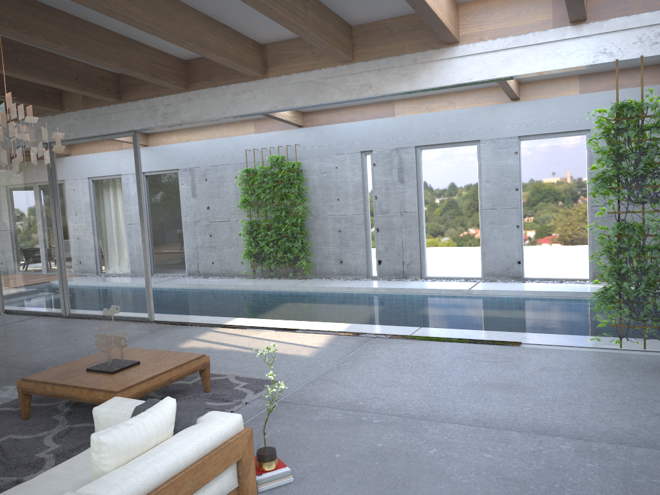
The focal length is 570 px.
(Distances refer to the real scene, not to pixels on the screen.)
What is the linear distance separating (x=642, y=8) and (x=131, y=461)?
17.7 ft

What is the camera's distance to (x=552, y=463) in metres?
3.40

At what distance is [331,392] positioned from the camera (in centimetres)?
484

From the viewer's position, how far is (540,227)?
9.77 metres

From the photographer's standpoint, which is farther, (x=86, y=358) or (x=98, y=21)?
(x=98, y=21)

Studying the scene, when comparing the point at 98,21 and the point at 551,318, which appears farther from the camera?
the point at 551,318

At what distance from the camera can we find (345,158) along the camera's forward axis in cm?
1117

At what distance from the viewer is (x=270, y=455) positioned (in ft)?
10.9

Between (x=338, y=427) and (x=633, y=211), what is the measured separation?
3382 mm

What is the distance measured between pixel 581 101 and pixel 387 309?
464 cm

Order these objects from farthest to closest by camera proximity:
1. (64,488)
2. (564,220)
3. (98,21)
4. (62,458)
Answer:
1. (564,220)
2. (98,21)
3. (62,458)
4. (64,488)

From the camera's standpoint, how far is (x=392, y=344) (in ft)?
20.6

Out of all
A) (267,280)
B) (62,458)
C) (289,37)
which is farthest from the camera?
(267,280)

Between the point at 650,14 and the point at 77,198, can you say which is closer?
the point at 650,14

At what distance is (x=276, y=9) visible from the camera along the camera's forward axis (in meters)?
4.89

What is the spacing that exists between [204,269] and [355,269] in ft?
12.3

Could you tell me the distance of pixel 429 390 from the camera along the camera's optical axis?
4768mm

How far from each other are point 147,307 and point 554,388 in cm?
579

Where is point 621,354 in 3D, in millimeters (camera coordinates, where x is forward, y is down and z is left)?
(5449, 1017, -2774)

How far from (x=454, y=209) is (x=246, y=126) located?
15.9 feet

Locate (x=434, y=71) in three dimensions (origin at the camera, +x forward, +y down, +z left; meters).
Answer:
(5.97, -1.83, -1.09)

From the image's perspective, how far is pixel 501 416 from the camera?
4.14 meters

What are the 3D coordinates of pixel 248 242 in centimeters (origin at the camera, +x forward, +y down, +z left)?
(1206, -12, 172)
